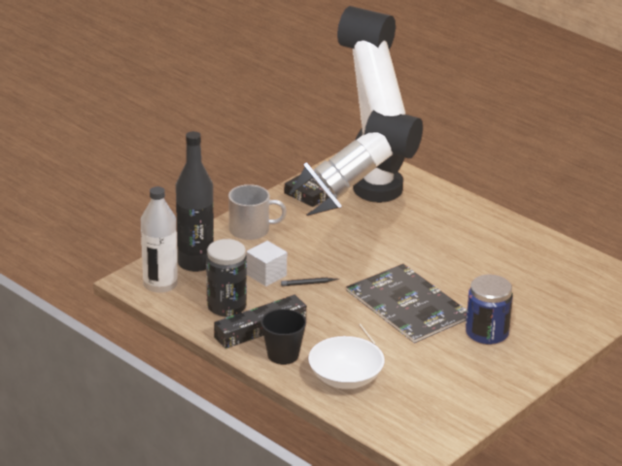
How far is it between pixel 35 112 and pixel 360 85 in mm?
1995

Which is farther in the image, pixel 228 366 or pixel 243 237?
pixel 243 237

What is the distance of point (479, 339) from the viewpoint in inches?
126.99

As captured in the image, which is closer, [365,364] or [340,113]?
[365,364]

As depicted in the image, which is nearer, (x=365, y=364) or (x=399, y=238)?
(x=365, y=364)

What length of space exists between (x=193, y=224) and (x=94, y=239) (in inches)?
51.63

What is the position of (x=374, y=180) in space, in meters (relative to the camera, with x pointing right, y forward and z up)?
(0.140, 3.663, 0.116)

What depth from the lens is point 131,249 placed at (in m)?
4.582

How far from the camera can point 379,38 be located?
3.358 meters

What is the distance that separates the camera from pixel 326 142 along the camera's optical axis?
5111mm

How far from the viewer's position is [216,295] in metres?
3.266

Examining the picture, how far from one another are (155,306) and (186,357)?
870 mm

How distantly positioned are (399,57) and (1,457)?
2.739 meters

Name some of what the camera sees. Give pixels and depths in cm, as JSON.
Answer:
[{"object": "mug", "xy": [252, 212], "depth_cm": 349.6}]

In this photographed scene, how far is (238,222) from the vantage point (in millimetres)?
3516

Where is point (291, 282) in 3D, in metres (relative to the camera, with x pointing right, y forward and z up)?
(-0.040, 3.382, -0.100)

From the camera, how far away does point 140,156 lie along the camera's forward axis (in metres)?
5.013

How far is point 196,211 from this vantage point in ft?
10.983
